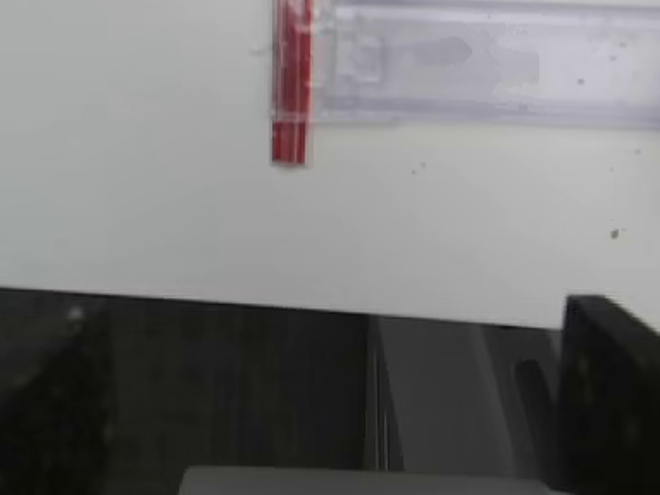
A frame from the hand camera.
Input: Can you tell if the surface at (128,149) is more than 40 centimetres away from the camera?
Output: no
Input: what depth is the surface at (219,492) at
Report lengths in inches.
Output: 10.7 inches
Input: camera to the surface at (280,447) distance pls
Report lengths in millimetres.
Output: 1154 millimetres
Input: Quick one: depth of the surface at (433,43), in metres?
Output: 0.237 metres
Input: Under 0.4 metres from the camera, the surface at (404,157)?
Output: yes
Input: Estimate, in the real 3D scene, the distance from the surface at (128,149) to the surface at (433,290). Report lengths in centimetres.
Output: 10.3 centimetres
